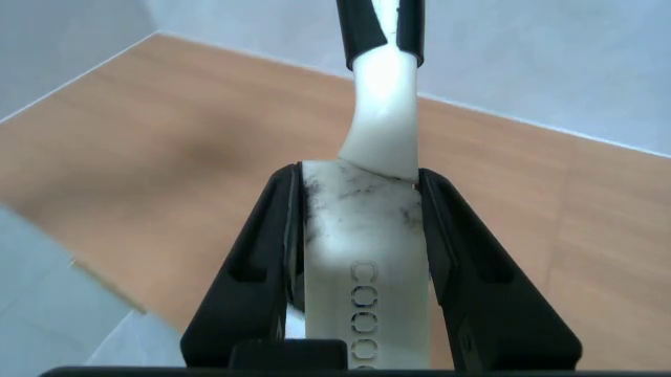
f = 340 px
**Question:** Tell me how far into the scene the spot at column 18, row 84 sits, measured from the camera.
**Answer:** About 76.5 cm from the camera.

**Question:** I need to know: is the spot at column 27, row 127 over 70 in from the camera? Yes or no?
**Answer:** no

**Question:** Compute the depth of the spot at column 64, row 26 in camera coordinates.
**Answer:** It's about 79.5 cm away.

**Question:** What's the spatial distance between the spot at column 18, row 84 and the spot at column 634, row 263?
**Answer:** 121.8 cm

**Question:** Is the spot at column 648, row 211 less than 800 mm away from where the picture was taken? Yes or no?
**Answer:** yes

